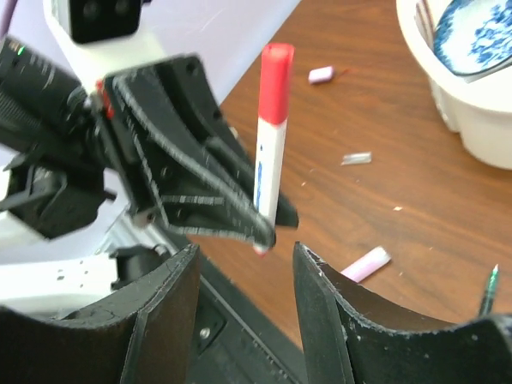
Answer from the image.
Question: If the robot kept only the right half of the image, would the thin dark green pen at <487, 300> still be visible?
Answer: yes

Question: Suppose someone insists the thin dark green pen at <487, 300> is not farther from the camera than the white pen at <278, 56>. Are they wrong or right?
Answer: wrong

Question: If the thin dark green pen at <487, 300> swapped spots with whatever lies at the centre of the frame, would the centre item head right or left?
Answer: right

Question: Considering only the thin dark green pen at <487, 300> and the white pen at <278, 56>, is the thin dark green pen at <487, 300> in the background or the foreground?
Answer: the background

